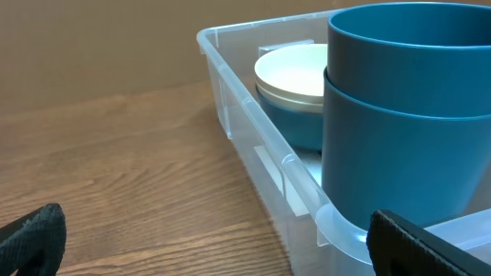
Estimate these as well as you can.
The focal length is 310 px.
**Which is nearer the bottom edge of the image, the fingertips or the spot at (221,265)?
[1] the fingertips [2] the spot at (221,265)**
[2] the spot at (221,265)

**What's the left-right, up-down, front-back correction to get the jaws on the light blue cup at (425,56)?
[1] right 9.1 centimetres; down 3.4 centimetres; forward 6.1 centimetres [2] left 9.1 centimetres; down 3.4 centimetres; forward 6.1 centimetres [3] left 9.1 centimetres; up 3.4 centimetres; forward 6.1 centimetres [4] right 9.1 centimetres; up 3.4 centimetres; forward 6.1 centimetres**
[4] right 9.1 centimetres; up 3.4 centimetres; forward 6.1 centimetres

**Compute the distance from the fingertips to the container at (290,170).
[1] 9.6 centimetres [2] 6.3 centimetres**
[1] 9.6 centimetres

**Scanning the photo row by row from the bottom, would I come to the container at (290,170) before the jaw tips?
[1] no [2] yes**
[1] no

